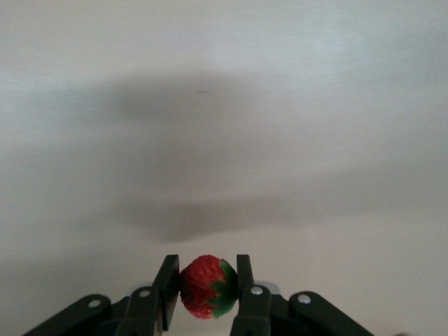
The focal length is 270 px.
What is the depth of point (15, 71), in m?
0.200
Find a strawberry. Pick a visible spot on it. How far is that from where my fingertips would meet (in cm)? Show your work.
Where the fingertips would meet: pixel (207, 267), depth ≈ 16.4 cm
Strawberry: pixel (204, 285), depth ≈ 13.5 cm
Ahead = object depth - fingertip depth = 13.5 - 16.4 = -2.9 cm
Right of the fingertips ≈ 0.0 cm
Down from the fingertips ≈ -0.1 cm
Distance = sqrt(ahead^2 + right^2 + down^2) = sqrt((-2.9)^2 + 0.0^2 + (-0.1)^2) = 2.9 cm
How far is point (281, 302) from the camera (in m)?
0.116
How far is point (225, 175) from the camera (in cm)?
22.0
